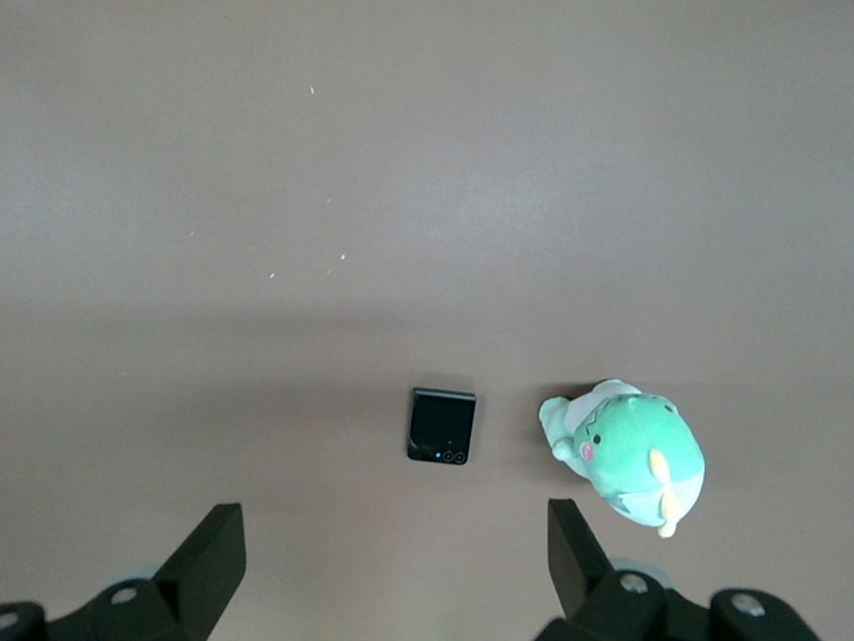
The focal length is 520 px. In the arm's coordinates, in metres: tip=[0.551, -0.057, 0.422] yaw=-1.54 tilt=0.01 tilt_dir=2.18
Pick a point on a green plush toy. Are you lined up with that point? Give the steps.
Green plush toy: pixel (621, 437)
Going straight down, the gripper lands at: (419, 330)
Offset right in the image ~ 0.170 m
Offset up in the image ~ -0.070 m
Image right, in the arm's axes = (cos(yaw), sin(yaw)) = (cos(-1.54), sin(-1.54)) = (0.031, -1.000)
Image up, in the arm's axes = (-sin(yaw), cos(yaw)) = (1.000, 0.031)
Move = offset right * image right + offset up * image up = 0.170 * (0.031, -1.000) + (-0.070) * (1.000, 0.031) = (-0.065, -0.172) m
New position = tip + move = (0.551, -0.057) + (-0.065, -0.172) = (0.486, -0.229) m
Length of the move = sqrt((-0.065)**2 + (-0.172)**2) = 0.184 m
Lined up (within 0.02 m)? 0.184 >= 0.02, so no
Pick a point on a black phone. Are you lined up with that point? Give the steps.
Black phone: pixel (443, 414)
Going straight down, the gripper lands at: (419, 330)
Offset right in the image ~ 0.026 m
Offset up in the image ~ -0.097 m
Image right, in the arm's axes = (cos(yaw), sin(yaw)) = (cos(-1.54), sin(-1.54)) = (0.031, -1.000)
Image up, in the arm's axes = (-sin(yaw), cos(yaw)) = (1.000, 0.031)
Move = offset right * image right + offset up * image up = 0.026 * (0.031, -1.000) + (-0.097) * (1.000, 0.031) = (-0.096, -0.029) m
New position = tip + move = (0.551, -0.057) + (-0.096, -0.029) = (0.455, -0.086) m
Length of the move = sqrt((-0.096)**2 + (-0.029)**2) = 0.100 m
Lined up (within 0.02 m)? 0.100 >= 0.02, so no
